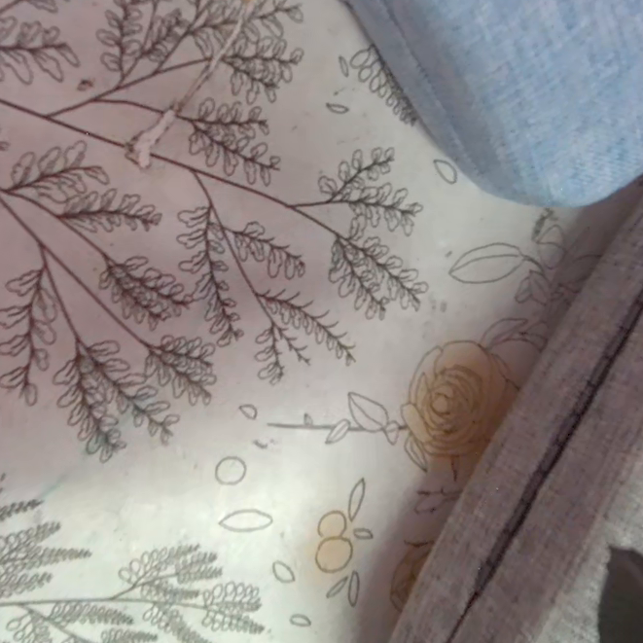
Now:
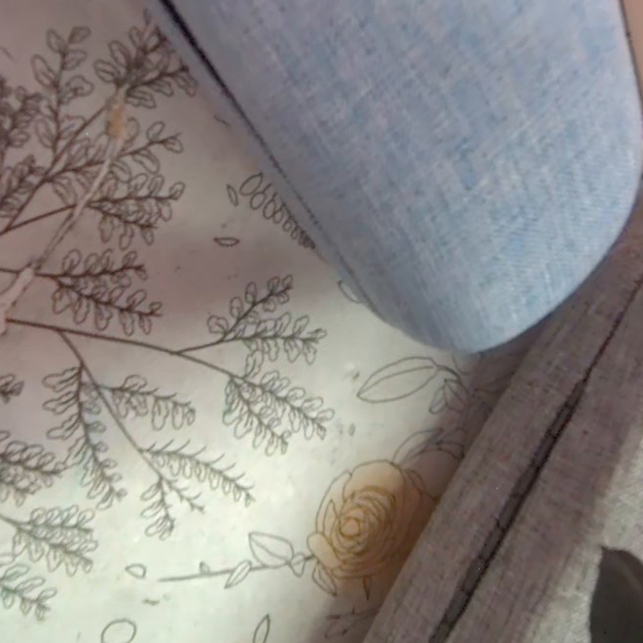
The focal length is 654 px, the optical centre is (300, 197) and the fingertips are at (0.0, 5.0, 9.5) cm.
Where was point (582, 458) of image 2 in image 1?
out of view
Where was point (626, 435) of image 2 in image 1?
out of view
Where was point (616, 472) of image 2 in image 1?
out of view
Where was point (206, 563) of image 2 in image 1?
[309, 415]
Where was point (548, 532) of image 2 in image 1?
[639, 384]
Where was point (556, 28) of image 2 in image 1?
out of view
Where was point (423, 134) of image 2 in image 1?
out of view
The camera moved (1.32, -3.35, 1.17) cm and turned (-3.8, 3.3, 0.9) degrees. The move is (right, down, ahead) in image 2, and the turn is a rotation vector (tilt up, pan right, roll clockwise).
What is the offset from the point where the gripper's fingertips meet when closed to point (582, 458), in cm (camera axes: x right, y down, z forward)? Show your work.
Same point in image 1: out of view, so can't triangulate
Estimated depth ~ 12.4 cm
Right of the camera ~ 5.4 cm
Down from the camera ~ 4.6 cm
Offset = (right, down, depth) - fingertips = (5.4, 4.6, 12.4) - (0.0, 5.0, 9.5) = (5.4, -0.4, 2.9) cm
Is that point where the fingertips would close? no
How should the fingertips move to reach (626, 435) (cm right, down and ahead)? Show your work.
Same point in image 1: out of view, so can't triangulate
Estimated depth ~ 12.1 cm
Right of the camera ~ 6.1 cm
Down from the camera ~ 4.1 cm
Offset = (right, down, depth) - fingertips = (6.1, 4.1, 12.1) - (0.0, 5.0, 9.5) = (6.1, -0.9, 2.6) cm
Is that point where the fingertips would close? no
